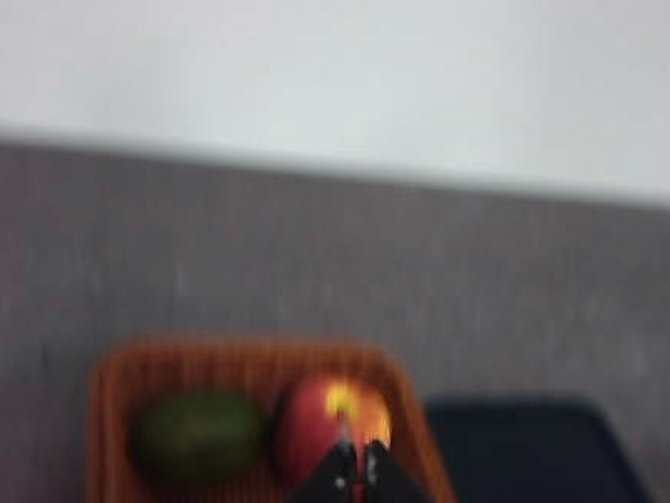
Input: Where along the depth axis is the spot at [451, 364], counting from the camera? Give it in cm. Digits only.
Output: 60.0
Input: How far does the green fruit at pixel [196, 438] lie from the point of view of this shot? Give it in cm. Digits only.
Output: 40.6
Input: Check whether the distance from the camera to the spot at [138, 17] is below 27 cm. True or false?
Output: False
